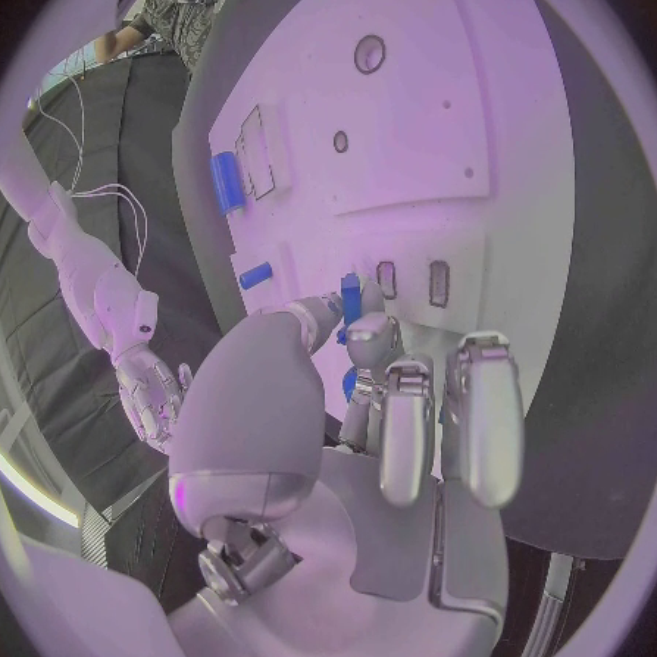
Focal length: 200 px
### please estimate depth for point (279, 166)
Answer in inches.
Looks like 6.1 in.

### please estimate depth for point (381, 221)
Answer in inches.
Looks like 5.0 in.

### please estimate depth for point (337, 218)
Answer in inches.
Looks like 5.9 in.

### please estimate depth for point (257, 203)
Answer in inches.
Looks like 8.4 in.

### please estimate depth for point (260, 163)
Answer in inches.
Looks like 6.3 in.

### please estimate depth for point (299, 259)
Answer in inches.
Looks like 8.0 in.

